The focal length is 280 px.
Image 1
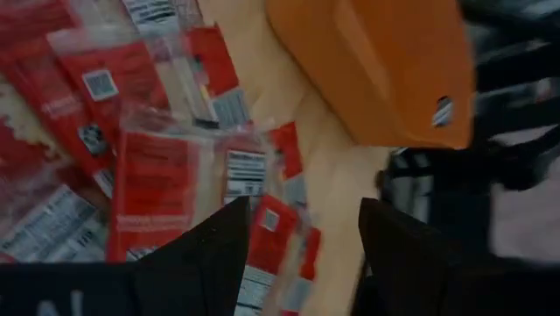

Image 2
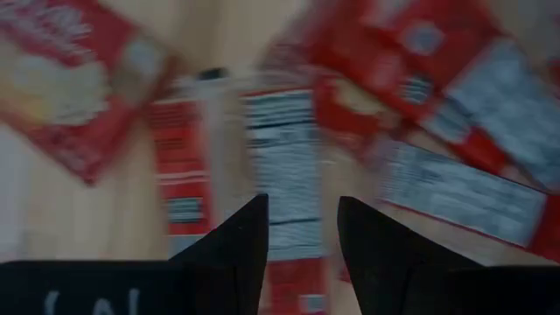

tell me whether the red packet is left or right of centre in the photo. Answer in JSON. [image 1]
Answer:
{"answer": "left"}
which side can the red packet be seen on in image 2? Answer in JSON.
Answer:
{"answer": "left"}
